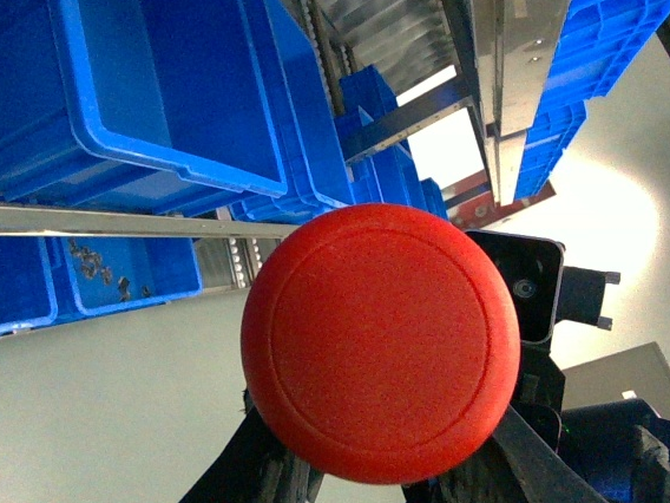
**Question:** I need the width of the red button seen at column 380, row 341.
**Answer:** Around 0.039 metres.

**Question:** Straight-line distance, the red button seen at column 380, row 341 to the blue bin seen at column 165, row 129?
**Answer:** Around 0.684 metres.

**Question:** Which of the red button seen at column 380, row 341 and the blue bin seen at column 165, row 129 is at the front, depth-wise?
**Answer:** The red button.

